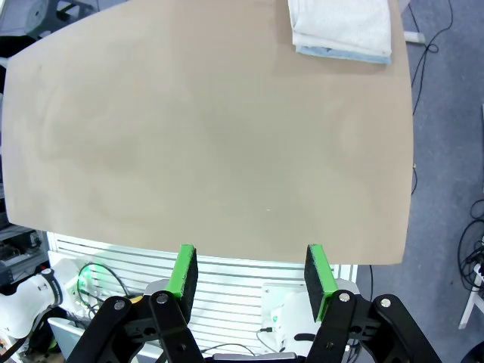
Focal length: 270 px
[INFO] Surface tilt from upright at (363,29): 84°
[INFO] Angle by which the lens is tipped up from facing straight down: 14°
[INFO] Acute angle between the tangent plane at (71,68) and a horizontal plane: 0°
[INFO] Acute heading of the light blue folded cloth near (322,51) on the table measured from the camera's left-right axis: 5°
